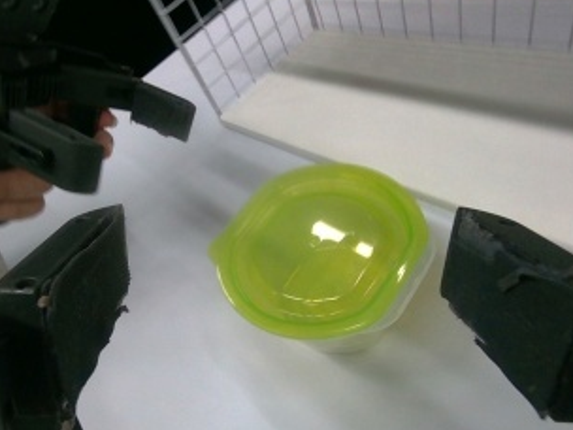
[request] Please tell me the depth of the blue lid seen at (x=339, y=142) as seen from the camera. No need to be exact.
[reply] I can't spot any blue lid.
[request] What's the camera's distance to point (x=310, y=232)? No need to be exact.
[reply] Maybe 224 mm.
